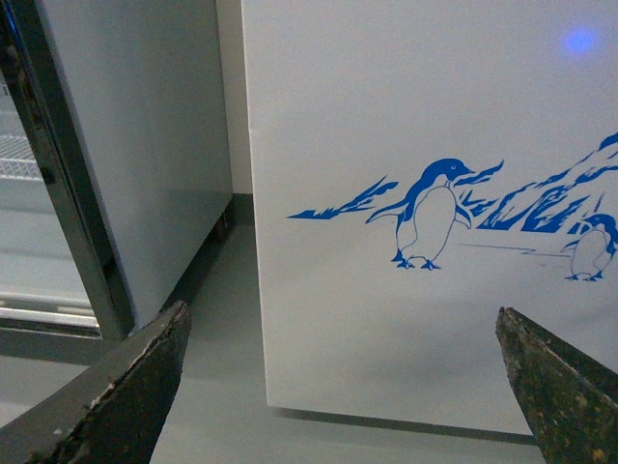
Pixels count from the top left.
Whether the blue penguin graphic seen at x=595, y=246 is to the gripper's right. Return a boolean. true
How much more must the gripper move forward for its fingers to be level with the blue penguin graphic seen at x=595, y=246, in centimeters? 22.9 centimeters ahead.
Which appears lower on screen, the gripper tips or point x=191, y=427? Point x=191, y=427 is lower in the photo.
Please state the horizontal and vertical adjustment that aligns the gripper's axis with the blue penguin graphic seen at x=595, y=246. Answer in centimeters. It's 26.2 centimeters right and 11.8 centimeters down.
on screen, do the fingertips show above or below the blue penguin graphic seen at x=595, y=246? In the picture, the fingertips are below the blue penguin graphic seen at x=595, y=246.
